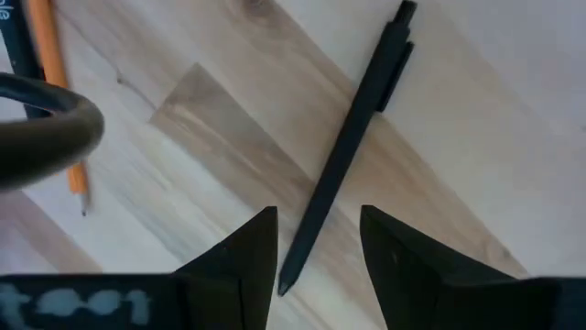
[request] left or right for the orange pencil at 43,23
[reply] Left.
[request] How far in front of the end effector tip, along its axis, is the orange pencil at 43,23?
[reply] 60 mm.
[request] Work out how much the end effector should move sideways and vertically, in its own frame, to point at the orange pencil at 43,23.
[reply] 132 mm left, 73 mm up.
